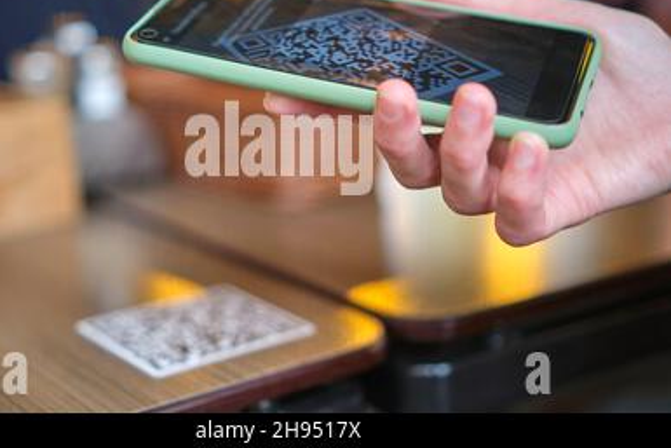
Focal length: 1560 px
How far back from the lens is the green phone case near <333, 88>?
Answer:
Approximately 50.8 cm.
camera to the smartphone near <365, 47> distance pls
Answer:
It's 53.5 cm away.
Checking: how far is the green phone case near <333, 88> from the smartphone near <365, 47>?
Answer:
3.3 cm or so.
